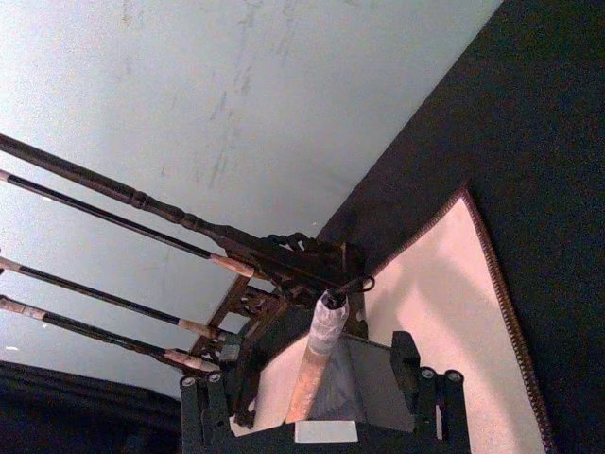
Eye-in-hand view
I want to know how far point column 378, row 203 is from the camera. It's about 37.8 centimeters away.
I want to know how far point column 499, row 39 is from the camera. It's about 28.5 centimeters away.
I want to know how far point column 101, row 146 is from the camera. It's about 44.8 centimeters away.
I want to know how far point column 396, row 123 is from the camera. It's about 39.2 centimeters away.
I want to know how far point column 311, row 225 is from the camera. It's about 51.6 centimeters away.
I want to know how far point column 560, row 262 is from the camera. It's about 17.4 centimeters away.
